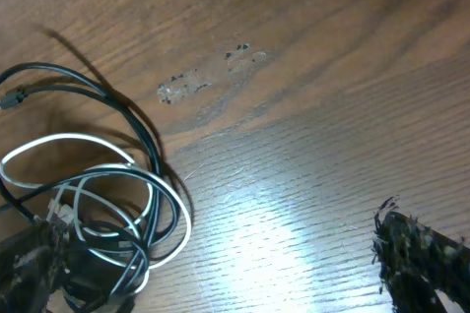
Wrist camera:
> aim check on the pale scuff at pixel (212, 76), tolerance 0.04 meters
yep
> Robot self-check: advance 0.32 meters in gripper direction; still short of the pale scuff at pixel (212, 76)?
nope
